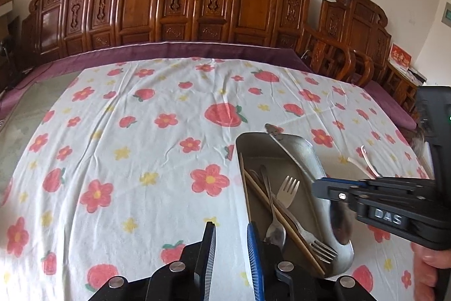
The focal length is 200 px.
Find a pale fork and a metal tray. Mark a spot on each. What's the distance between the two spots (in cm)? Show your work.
Pale fork: at (288, 190), depth ≈ 28.4 cm
Metal tray: at (257, 147), depth ≈ 31.0 cm
Offset in the image plane ≈ 7.7 cm
Depth offset = 31.0 - 28.4 = 2.6 cm
Total distance = sqrt(offset in the image plane^2 + depth offset^2) = sqrt(7.7^2 + 2.6^2) = 8.1 cm
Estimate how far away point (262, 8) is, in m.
0.890
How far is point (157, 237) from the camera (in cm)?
23.1
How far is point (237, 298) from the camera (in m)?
0.203
